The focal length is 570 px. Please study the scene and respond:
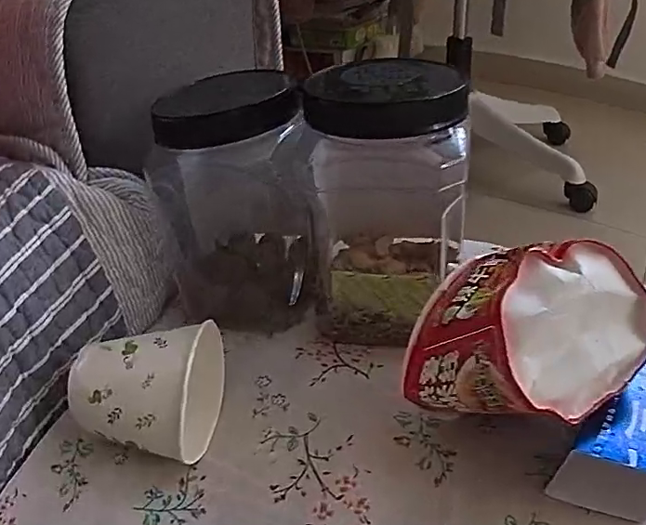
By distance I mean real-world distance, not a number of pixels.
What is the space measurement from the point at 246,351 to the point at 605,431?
22.7cm

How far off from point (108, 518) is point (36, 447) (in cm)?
8.5

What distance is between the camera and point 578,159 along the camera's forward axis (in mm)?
1169

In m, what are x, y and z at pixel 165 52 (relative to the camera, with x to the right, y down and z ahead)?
(-0.119, -0.155, 0.389)

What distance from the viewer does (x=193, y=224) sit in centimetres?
35.4

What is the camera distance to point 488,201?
1.024m

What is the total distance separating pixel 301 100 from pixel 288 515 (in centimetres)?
23.6

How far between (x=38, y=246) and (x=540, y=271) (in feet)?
0.943

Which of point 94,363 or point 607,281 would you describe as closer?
point 607,281

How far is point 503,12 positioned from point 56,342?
695 mm

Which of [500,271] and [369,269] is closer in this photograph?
[500,271]

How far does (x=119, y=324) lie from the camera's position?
0.380m

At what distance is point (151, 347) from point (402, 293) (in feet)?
0.497

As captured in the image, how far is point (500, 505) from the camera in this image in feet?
0.832

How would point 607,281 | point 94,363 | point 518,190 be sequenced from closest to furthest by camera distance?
1. point 607,281
2. point 94,363
3. point 518,190

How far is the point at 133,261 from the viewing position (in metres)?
0.378

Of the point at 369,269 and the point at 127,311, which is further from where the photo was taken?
the point at 127,311

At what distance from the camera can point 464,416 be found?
30.3cm

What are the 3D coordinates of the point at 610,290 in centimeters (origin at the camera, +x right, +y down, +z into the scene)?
(13.2, 0.9, 24.4)

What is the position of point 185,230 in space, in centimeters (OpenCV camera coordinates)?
(-8.8, -2.3, 35.9)

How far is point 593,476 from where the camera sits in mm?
232

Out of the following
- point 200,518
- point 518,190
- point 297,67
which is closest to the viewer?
point 200,518

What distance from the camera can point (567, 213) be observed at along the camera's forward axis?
38.53 inches
